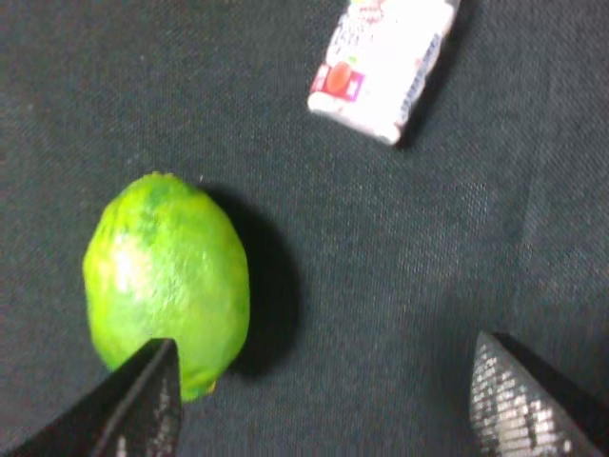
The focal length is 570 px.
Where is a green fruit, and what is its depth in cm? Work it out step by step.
Location: (166, 276)
Edge pixels: (87, 249), (249, 318)
Span in pixels = √((249 − 87)² + (318 − 249)²) = 176 px
Physical span ≈ 6.7 cm
Distance = focal length × physical span / span in pixels = 570 × 6.7 / 176 = 21.7 cm
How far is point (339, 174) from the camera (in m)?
0.251
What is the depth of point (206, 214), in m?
0.220
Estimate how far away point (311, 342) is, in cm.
26.6
